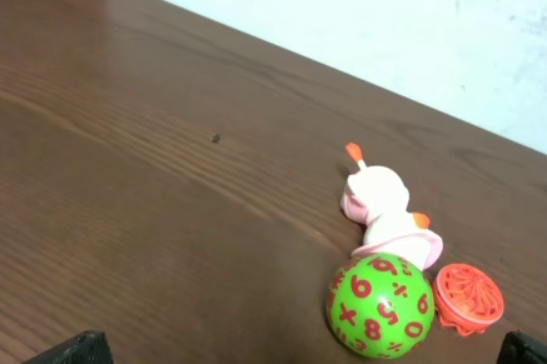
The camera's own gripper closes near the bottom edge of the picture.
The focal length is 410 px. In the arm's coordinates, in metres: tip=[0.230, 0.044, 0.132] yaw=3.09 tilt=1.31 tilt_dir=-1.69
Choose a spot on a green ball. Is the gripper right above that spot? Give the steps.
Green ball: pixel (378, 305)
Where the gripper would land: below the image
Offset right in the image ≈ 0.071 m
Offset up in the image ≈ 0.085 m
Image right, in the arm's axes = (cos(yaw), sin(yaw)) = (cos(3.09), sin(3.09)) = (-0.999, 0.052)
Image up, in the arm's axes = (-sin(yaw), cos(yaw)) = (-0.052, -0.999)
Move = offset right * image right + offset up * image up = 0.071 * (-0.999, 0.052) + 0.085 * (-0.052, -0.999) = (-0.075, -0.081) m
New position = tip + move = (0.230, 0.044) + (-0.075, -0.081) = (0.155, -0.037) m
Length of the move = sqrt((-0.075)^2 + (-0.081)^2) = 0.110 m
Lined up (within 0.02 m)? 0.110 >= 0.02, so no
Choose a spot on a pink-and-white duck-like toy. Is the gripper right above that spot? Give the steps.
Pink-and-white duck-like toy: pixel (398, 235)
Where the gripper would land: below the image
Offset right in the image ≈ 0.102 m
Offset up in the image ≈ 0.159 m
Image right, in the arm's axes = (cos(yaw), sin(yaw)) = (cos(3.09), sin(3.09)) = (-0.999, 0.052)
Image up, in the arm's axes = (-sin(yaw), cos(yaw)) = (-0.052, -0.999)
Move = offset right * image right + offset up * image up = 0.102 * (-0.999, 0.052) + 0.159 * (-0.052, -0.999) = (-0.110, -0.154) m
New position = tip + move = (0.230, 0.044) + (-0.110, -0.154) = (0.120, -0.110) m
Length of the move = sqrt((-0.110)^2 + (-0.154)^2) = 0.189 m
Lined up (within 0.02 m)? 0.189 >= 0.02, so no
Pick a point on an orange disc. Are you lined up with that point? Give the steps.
Orange disc: pixel (467, 295)
Where the gripper would land: below the image
Offset right in the image ≈ 0.160 m
Offset up in the image ≈ 0.131 m
Image right, in the arm's axes = (cos(yaw), sin(yaw)) = (cos(3.09), sin(3.09)) = (-0.999, 0.052)
Image up, in the arm's axes = (-sin(yaw), cos(yaw)) = (-0.052, -0.999)
Move = offset right * image right + offset up * image up = 0.160 * (-0.999, 0.052) + 0.131 * (-0.052, -0.999) = (-0.167, -0.123) m
New position = tip + move = (0.230, 0.044) + (-0.167, -0.123) = (0.063, -0.079) m
Length of the move = sqrt((-0.167)^2 + (-0.123)^2) = 0.207 m
Lined up (within 0.02 m)? 0.207 >= 0.02, so no
